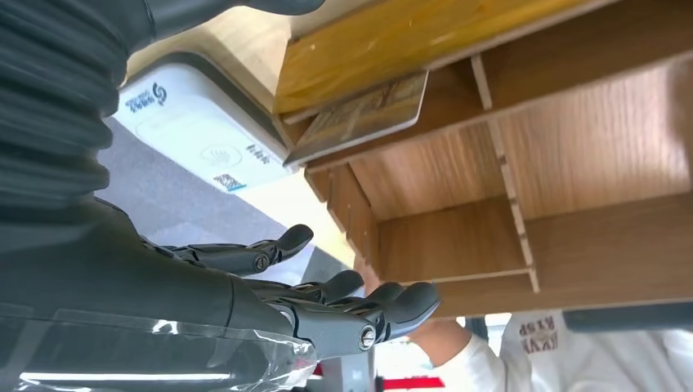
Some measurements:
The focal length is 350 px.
Input: How much distance separates the camera from the spot at pixel column 427, row 121? A rough figure will do. Answer in a sentence.
Output: It's about 0.18 m away.
Input: Taking depth into account, what's the distance between the spot at pixel column 456, row 367 and the spot at pixel column 427, row 121? A rough figure will do. Answer in a sentence.
Output: I'd say 0.66 m.
Input: If I drew a straight line from the spot at pixel column 579, row 61 to the spot at pixel column 180, row 235, how long would it be? A rough figure will do. Answer in a sentence.
Output: The distance is about 1.84 m.
Input: Estimate how far from the lens the spot at pixel column 325, row 96 is. A rough figure will do. Tell me briefly.
Output: Somewhere near 0.18 m.
Input: Need to know the nearer one: the spot at pixel column 374, row 243 or the spot at pixel column 306, row 114. Tell me briefly.
Output: Should be the spot at pixel column 306, row 114.
Input: Depth-wise, which is further back, the spot at pixel column 456, row 367 or the spot at pixel column 579, row 61? Tell me briefly.
Output: The spot at pixel column 456, row 367, I'd say.
Input: Estimate how far from the lens the spot at pixel column 180, row 235 is. A rough figure will do. Tell me briefly.
Output: 1.73 m.
